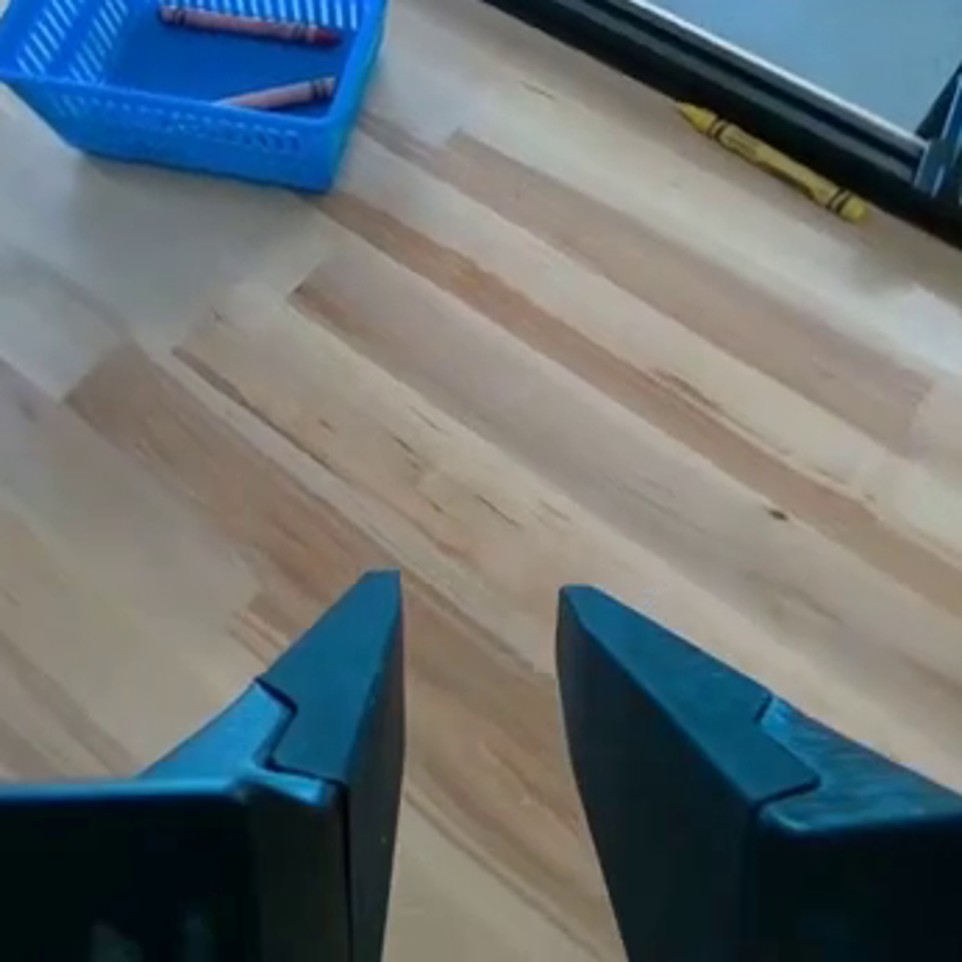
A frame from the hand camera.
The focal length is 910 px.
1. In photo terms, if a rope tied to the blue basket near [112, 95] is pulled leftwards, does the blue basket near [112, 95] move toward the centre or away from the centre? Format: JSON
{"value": "away from the centre"}
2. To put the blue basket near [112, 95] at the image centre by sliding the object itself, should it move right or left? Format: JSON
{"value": "right"}
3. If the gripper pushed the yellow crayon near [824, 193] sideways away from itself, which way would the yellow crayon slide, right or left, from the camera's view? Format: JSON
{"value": "right"}
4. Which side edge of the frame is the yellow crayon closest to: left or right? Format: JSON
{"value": "right"}
